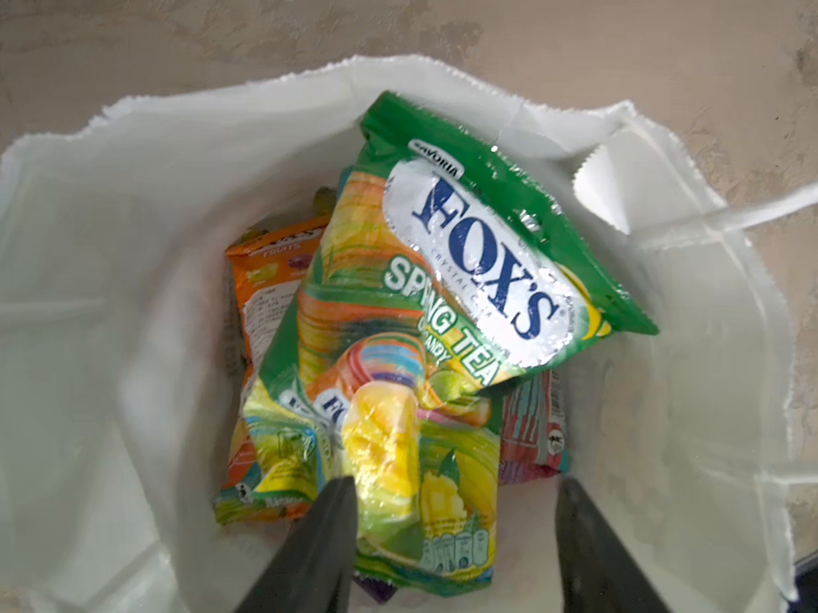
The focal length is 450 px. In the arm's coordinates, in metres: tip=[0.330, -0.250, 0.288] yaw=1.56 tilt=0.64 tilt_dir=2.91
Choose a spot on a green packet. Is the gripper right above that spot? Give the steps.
Green packet: at (457, 290)
Spot straight below the gripper: (419, 436)
Error right in the image: about 0.012 m
Error up in the image: about 0.047 m
Image right, in the arm's axes = (cos(yaw), sin(yaw)) = (cos(1.56), sin(1.56)) = (0.011, 1.000)
Image up, in the arm's axes = (-sin(yaw), cos(yaw)) = (-1.000, 0.011)
Move = error right * image right + error up * image up = 0.012 * (0.011, 1.000) + 0.047 * (-1.000, 0.011) = (-0.047, 0.013) m
New position = tip + move = (0.330, -0.250) + (-0.047, 0.013) = (0.283, -0.237) m
Length of the move = sqrt((-0.047)^2 + 0.013^2) = 0.049 m
Lined up (within 0.02 m)? 0.049 >= 0.02, so no
